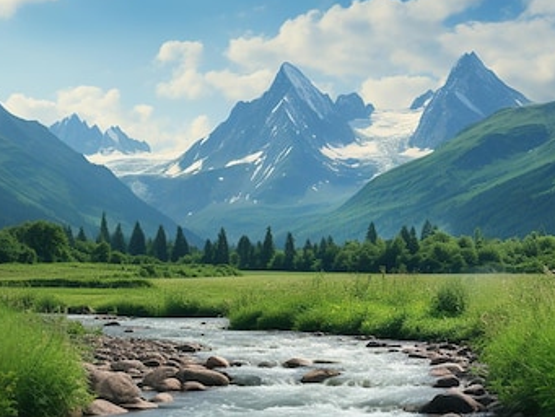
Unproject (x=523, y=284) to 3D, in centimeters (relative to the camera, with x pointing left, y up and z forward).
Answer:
(-831, -256, 2935)

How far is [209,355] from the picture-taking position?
34229 mm

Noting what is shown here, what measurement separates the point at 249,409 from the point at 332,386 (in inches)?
182

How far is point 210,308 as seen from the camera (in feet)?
219

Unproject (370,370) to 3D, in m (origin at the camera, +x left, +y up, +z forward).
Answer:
(-3.05, -5.32, 28.59)

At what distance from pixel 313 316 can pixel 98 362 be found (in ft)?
70.2

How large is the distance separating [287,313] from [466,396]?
98.6 ft

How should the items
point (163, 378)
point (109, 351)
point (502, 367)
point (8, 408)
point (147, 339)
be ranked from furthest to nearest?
point (147, 339)
point (109, 351)
point (163, 378)
point (502, 367)
point (8, 408)

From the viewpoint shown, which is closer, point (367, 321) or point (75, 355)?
point (75, 355)

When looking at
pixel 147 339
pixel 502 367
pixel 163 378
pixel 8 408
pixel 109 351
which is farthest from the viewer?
pixel 147 339

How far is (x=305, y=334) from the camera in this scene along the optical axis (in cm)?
4597

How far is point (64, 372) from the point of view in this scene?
1902 centimetres

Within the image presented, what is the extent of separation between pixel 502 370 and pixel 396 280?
115ft

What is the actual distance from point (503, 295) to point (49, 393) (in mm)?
23036

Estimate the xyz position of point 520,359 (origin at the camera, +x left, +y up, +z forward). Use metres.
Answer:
(-5.34, -3.32, 19.16)

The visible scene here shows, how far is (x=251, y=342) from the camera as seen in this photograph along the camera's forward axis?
4039 cm

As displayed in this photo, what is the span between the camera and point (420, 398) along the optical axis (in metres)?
22.9

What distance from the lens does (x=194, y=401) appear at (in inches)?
906

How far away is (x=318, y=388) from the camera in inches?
991

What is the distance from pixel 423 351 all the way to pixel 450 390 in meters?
12.3

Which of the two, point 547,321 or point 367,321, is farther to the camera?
point 367,321

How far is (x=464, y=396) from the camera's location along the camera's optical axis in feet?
69.0

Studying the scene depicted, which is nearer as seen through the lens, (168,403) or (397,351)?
(168,403)
